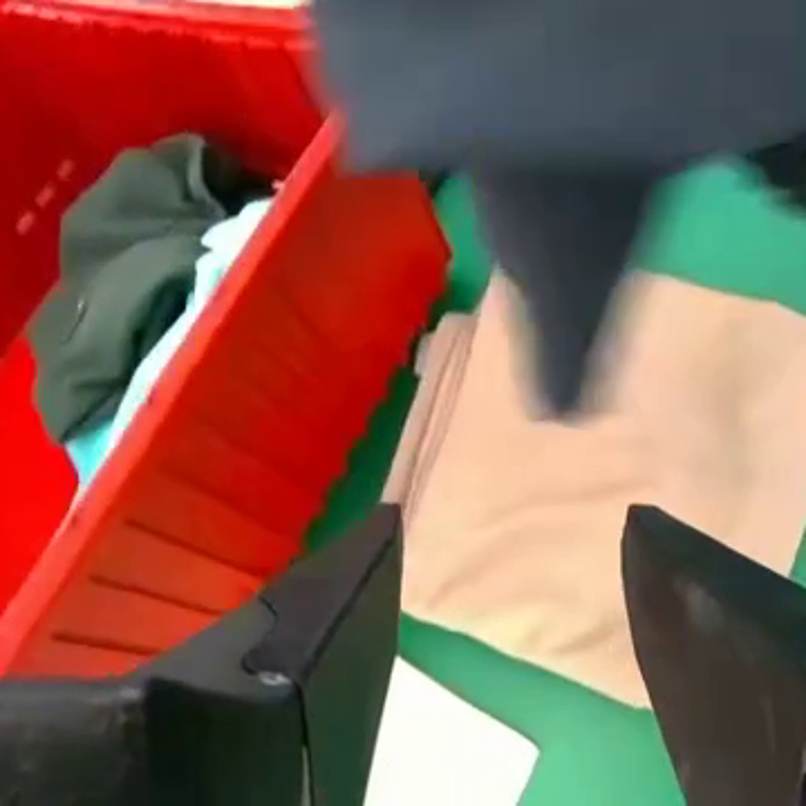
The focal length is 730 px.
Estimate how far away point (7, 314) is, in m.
0.663
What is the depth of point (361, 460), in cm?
55.2
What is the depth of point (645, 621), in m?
0.095
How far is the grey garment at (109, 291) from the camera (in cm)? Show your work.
Physical size: about 25.9 cm
Endpoints: (47, 430), (180, 134)
Size in pixels = sqrt((180 - 47)^2 + (430 - 134)^2) = 325 px
Distance = focal length * physical size / size in pixels = 730 * 25.9 / 325 = 58.2 cm
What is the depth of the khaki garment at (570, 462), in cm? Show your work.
Physical size: about 26.1 cm
Endpoints: (412, 413), (801, 534)
Size in pixels = sqrt((801 - 412)^2 + (534 - 413)^2) = 407 px
Distance = focal length * physical size / size in pixels = 730 * 26.1 / 407 = 46.8 cm
